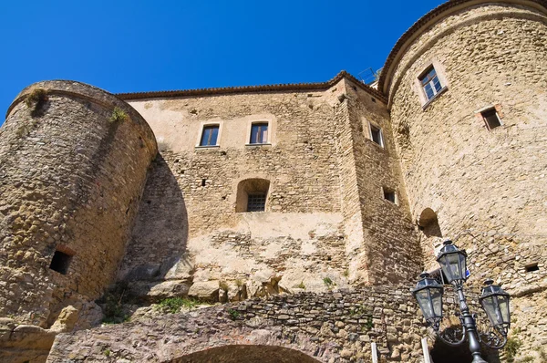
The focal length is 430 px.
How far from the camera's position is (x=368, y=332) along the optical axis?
755 centimetres

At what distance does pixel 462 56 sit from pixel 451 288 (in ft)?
25.1

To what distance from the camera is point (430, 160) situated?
1245 cm

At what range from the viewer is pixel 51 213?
10.0 meters

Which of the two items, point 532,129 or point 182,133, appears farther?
point 182,133

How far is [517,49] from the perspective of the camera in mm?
12312

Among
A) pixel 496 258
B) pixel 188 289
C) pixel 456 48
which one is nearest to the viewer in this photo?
pixel 496 258

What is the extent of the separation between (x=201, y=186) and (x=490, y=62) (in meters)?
9.37

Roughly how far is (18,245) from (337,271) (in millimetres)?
7526

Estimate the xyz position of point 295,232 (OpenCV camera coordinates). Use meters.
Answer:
(0.64, 1.45, 12.39)

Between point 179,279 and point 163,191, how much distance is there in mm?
3531

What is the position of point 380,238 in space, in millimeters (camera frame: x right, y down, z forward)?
(2858, 1520, 11555)

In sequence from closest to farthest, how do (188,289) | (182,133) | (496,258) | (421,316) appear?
(421,316), (496,258), (188,289), (182,133)

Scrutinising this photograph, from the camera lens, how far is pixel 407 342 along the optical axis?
7.55 metres

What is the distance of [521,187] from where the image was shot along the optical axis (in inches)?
386

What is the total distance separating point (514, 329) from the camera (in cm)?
829

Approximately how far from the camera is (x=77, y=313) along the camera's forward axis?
31.0ft

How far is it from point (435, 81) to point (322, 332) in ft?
30.8

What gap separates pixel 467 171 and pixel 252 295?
246 inches

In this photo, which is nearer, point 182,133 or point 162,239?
point 162,239

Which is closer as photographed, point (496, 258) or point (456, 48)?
point (496, 258)

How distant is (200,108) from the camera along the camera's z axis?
16.6 meters

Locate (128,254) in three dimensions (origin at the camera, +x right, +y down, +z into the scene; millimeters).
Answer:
(-4113, 2050, 12250)
